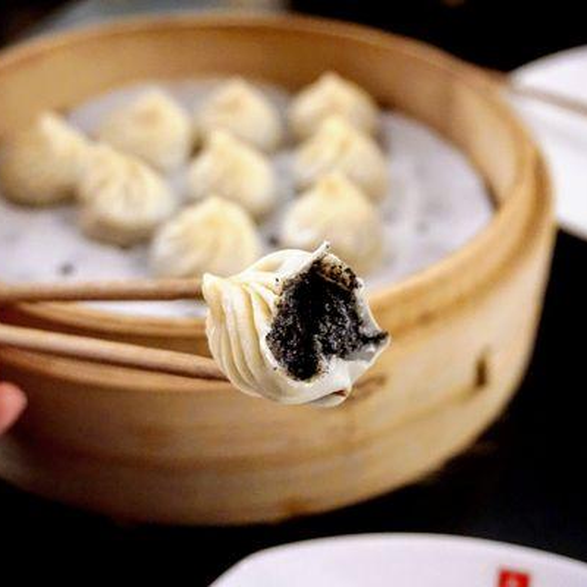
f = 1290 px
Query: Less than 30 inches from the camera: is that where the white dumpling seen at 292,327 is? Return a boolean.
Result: true
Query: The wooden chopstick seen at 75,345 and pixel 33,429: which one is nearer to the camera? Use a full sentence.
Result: Comparing the wooden chopstick seen at 75,345 with pixel 33,429, the nearer to the camera is the wooden chopstick seen at 75,345.
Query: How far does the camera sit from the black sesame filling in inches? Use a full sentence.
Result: Relative to the camera, the black sesame filling sits at a depth of 11.7 inches.
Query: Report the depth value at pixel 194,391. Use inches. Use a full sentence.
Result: Seen from the camera, pixel 194,391 lies at a depth of 14.7 inches.
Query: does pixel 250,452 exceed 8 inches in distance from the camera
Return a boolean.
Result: true
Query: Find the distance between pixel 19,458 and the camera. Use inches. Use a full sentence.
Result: From the viewpoint of this photo, pixel 19,458 is 16.5 inches away.
